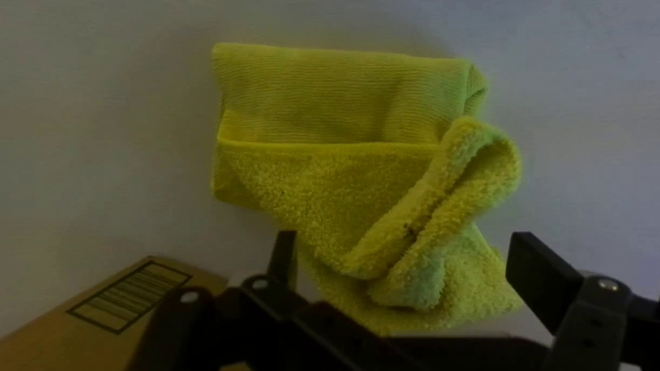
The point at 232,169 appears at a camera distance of 24.2 cm.
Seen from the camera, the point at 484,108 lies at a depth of 23.5 cm.
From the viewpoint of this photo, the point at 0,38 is 31.7 cm away.
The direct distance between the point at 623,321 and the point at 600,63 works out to 17.6 cm.
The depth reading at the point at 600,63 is 21.5 cm.
